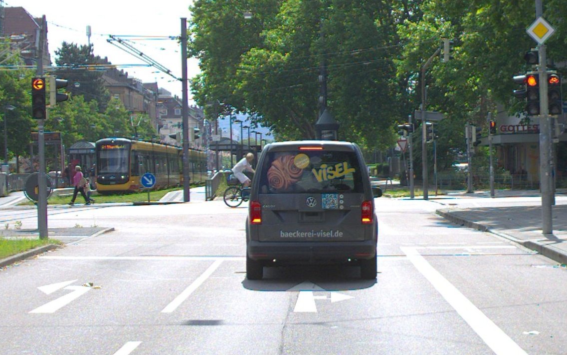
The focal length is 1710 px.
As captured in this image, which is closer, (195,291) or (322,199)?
(195,291)

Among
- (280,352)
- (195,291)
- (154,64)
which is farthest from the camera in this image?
(154,64)

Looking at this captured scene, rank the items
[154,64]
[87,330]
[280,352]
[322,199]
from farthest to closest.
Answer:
[154,64] > [322,199] > [87,330] > [280,352]

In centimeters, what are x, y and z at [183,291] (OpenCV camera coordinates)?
(-120, 137, 2062)

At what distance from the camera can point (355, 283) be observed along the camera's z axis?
72.5 feet

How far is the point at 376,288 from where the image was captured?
69.4 ft

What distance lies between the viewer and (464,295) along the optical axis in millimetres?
19782

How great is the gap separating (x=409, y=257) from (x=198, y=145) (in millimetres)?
47198

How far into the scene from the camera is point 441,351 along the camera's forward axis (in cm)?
1399

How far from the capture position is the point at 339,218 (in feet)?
72.2

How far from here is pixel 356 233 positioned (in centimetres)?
2195

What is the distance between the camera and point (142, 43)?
74.3 meters

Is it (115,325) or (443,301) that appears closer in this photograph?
(115,325)

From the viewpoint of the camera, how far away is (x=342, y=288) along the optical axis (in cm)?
2124

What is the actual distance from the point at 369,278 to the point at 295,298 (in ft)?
12.1

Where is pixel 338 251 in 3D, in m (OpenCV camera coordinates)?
(0.71, 0.95, 21.87)

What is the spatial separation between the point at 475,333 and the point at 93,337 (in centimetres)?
344

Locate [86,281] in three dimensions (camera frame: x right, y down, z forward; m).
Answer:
(-2.56, 1.35, 22.30)

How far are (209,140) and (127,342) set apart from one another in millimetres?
60026

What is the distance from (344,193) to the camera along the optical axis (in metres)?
22.0

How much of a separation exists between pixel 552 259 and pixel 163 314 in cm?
1117

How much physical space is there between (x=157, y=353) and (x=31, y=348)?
4.01 feet

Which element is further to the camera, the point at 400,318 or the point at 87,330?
the point at 400,318
